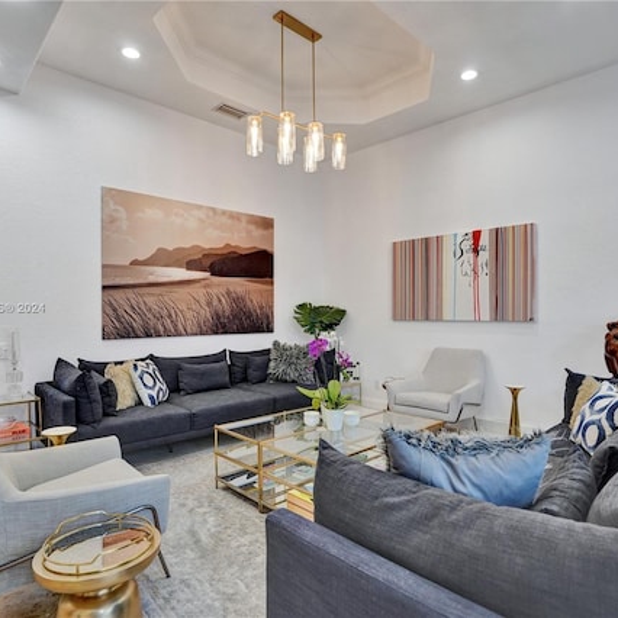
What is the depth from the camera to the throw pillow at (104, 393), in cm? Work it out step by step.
Opposite edges: (93, 369), (108, 416)
Real size parallel to the image plane ≈ 39.0 cm
Size in the image = √((108 - 93)² + (416 - 369)²) = 49 px
Focal length ≈ 430 px
Depth = focal length × real size / size in the image = 430 × 39.0 / 49 = 342.2 cm
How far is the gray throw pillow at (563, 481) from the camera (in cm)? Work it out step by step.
Opposite edges: (577, 445), (552, 516)
Real size parallel to the image plane ≈ 23.2 cm
Size in the image = √((577 - 552)² + (516 - 445)²) = 75 px
Depth = focal length × real size / size in the image = 430 × 23.2 / 75 = 133.0 cm
